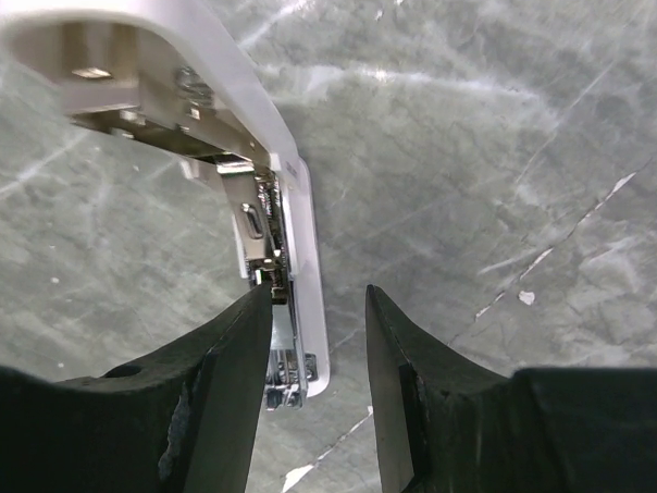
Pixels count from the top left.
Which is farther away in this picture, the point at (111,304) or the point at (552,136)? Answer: The point at (111,304).
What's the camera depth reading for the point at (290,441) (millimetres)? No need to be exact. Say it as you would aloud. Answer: Two hundred seven millimetres.
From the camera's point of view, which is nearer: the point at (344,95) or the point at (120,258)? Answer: The point at (344,95).
